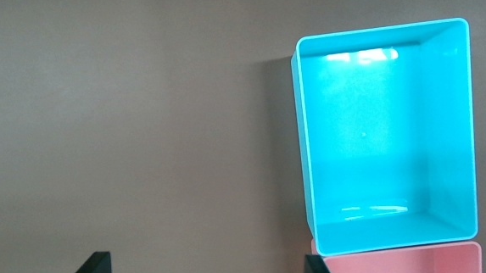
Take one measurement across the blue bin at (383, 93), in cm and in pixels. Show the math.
True span ≈ 32.3 cm
Edge pixels: (378, 28), (400, 245)
Apparent span = √((400 - 378)² + (245 - 28)²) = 218 px
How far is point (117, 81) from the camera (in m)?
0.559
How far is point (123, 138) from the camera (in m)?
0.568
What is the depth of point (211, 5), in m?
0.548
